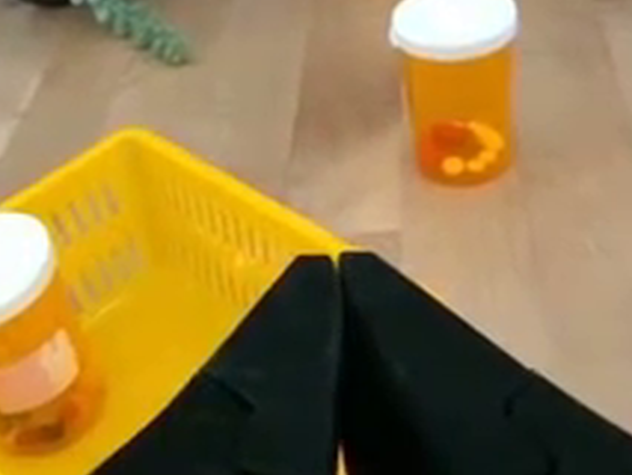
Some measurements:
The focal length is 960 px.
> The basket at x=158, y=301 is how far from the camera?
about 0.349m
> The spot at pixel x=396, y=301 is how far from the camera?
about 0.094m
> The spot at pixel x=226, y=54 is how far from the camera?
about 0.481m
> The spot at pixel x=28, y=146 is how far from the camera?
about 0.446m
